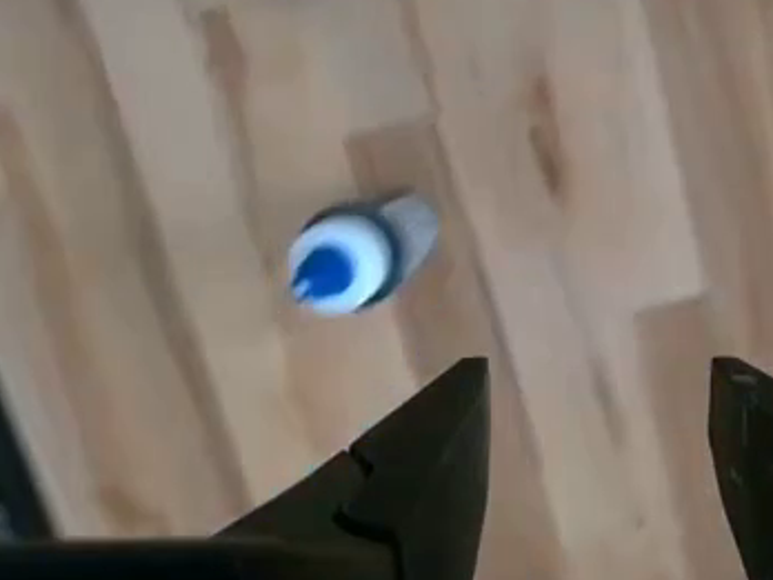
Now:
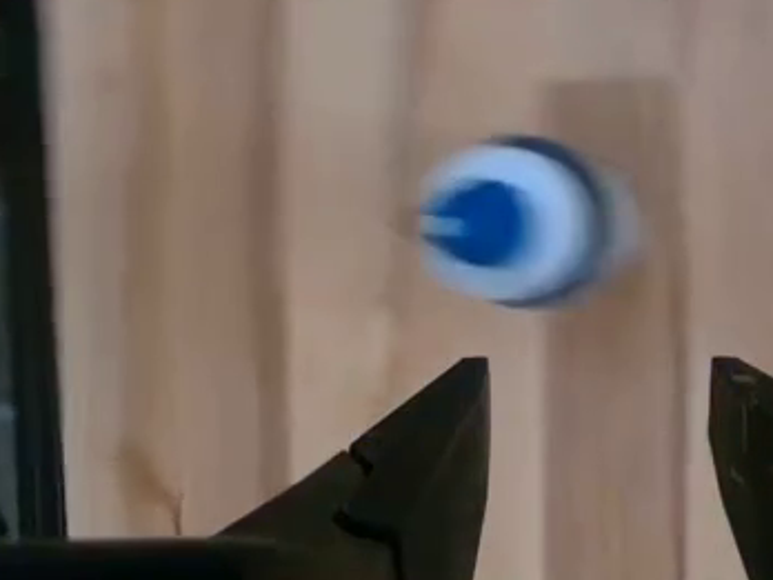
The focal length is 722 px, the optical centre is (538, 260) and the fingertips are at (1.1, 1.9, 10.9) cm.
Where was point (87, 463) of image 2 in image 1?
[73, 505]
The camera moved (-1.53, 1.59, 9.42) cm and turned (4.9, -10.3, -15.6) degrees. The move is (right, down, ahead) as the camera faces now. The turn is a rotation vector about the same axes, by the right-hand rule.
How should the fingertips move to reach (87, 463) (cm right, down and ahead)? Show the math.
Match in image 1: (73, 505)
Lens distortion: small
Without the rotation = (73, 505) rotated by (-4.9, 10.3, 15.6) degrees = (178, 438)
Parallax in x = 178 - 87 = 91 px
Pixels from centre = 178 - 538 = -360 px
Depth = (focal length * move right - pixels from centre * move ahead) / parallax = (722 * (-1.53) - (-360) * 9.42) / 91 = (-1104.66 - (-3391.2)) / 91 = 2286.54 / 91 = 25.1 cm
Right of the camera ~ -15.8 cm
Down from the camera ~ 7.2 cm
From the fingertips = (right, down, depth) - fingertips = (-15.8, 7.2, 25.1) - (1.1, 1.9, 10.9) = (-16.9, 5.3, 14.2) cm
If I closed now, would that point be between the fingertips? no
